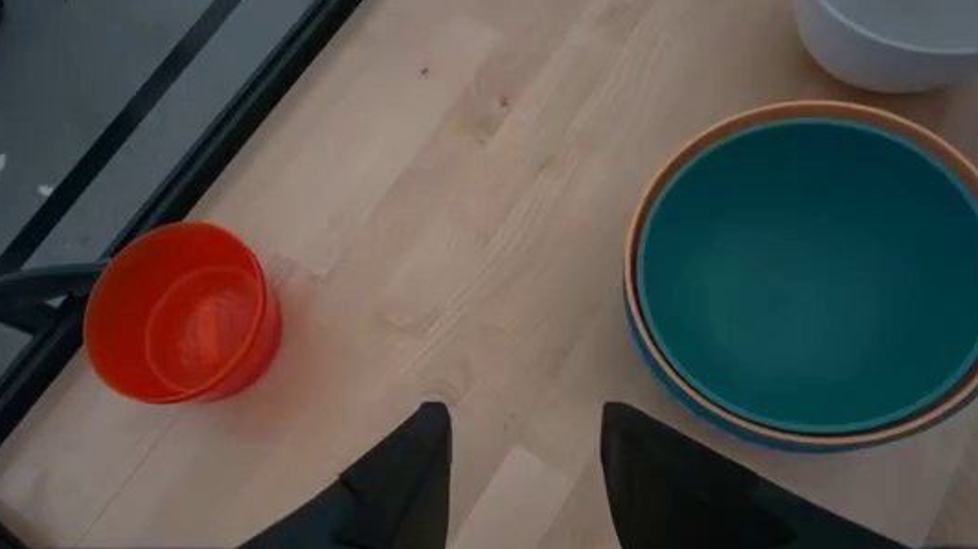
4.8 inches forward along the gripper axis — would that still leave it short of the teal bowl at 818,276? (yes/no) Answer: Yes
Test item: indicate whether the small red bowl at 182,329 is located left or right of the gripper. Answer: Left!
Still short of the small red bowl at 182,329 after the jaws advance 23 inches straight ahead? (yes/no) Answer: No
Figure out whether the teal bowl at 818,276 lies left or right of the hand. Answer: Confirmed: right.
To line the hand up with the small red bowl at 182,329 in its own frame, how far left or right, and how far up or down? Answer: The gripper should go 8.6 inches to the left and 3.4 inches down.
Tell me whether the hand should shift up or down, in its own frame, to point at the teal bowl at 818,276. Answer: For pointing at the teal bowl at 818,276, the required vertical shift in gripper coordinates is down.
